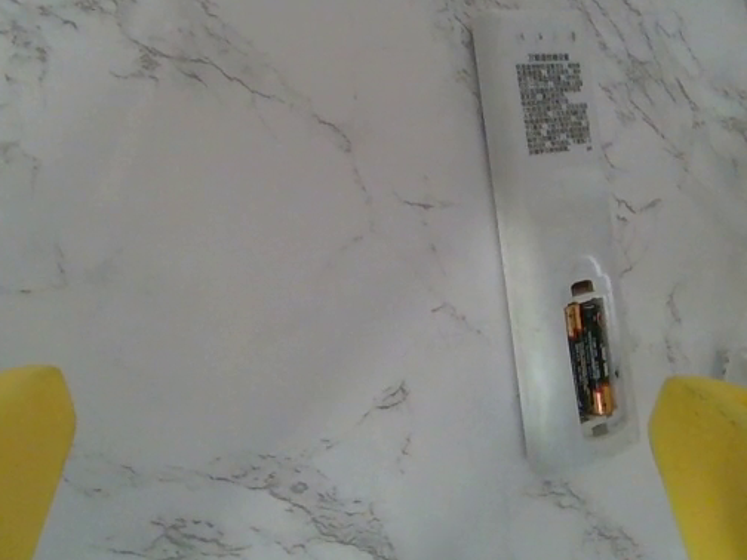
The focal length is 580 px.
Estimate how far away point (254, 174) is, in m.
0.19
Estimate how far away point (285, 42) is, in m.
0.20
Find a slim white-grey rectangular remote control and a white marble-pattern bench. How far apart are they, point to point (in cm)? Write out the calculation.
Slim white-grey rectangular remote control: at (552, 240), depth ≈ 21.8 cm
White marble-pattern bench: at (181, 166), depth ≈ 18.1 cm
Offset across the image ≈ 13.1 cm
Depth offset = 21.8 − 18.1 = 3.7 cm
Distance = √(offset across the image² + depth offset²) = √(13.1² + 3.7²) = 13.6 cm
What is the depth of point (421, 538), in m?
0.21
